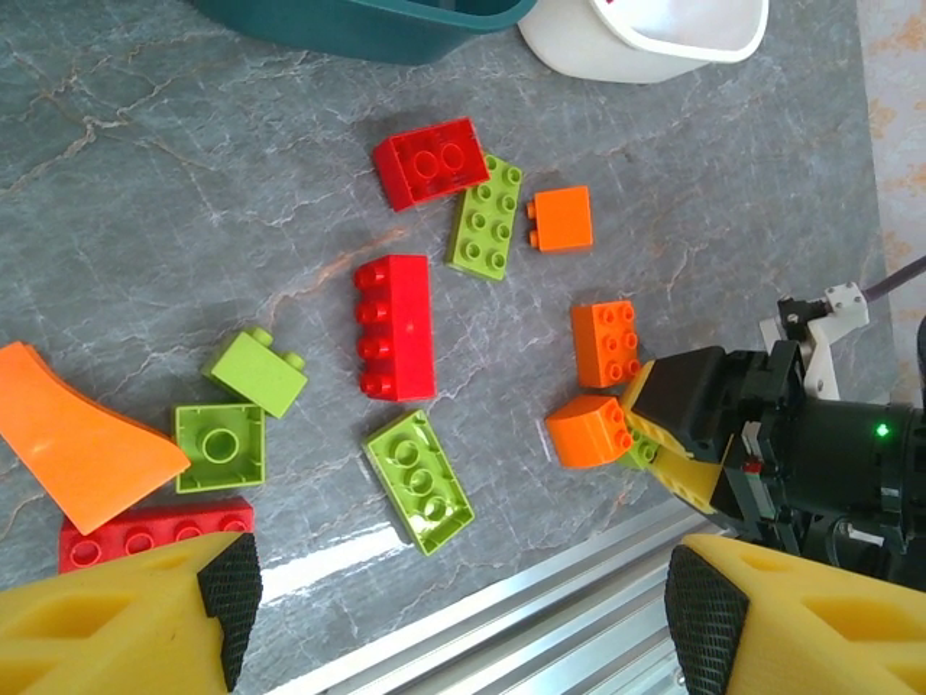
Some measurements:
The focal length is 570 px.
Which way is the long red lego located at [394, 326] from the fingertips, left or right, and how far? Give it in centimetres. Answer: 3.0 left
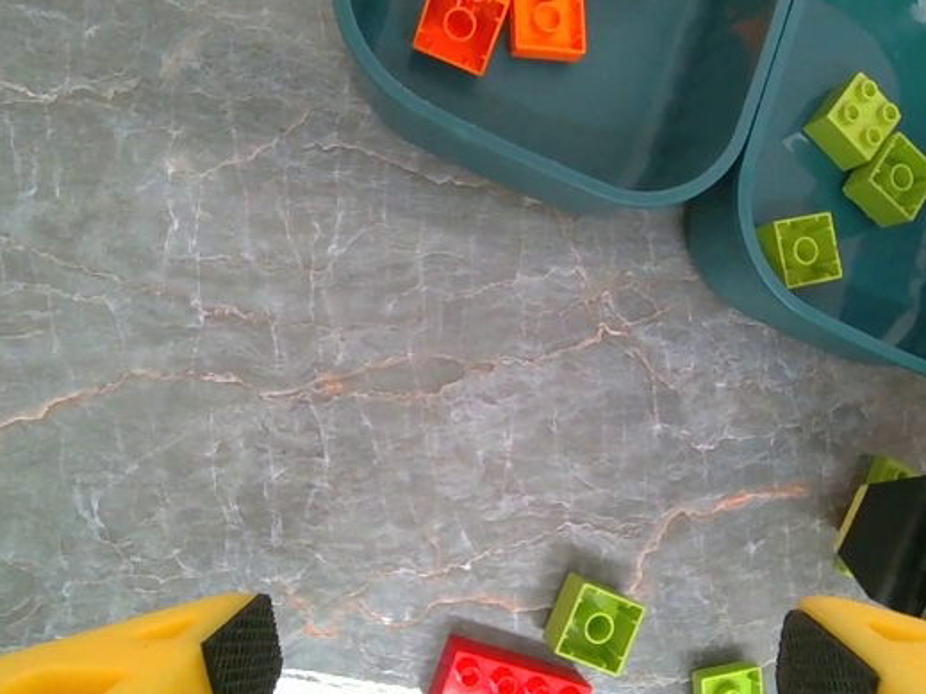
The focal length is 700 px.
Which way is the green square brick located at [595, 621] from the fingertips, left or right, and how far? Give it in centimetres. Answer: 2.9 right
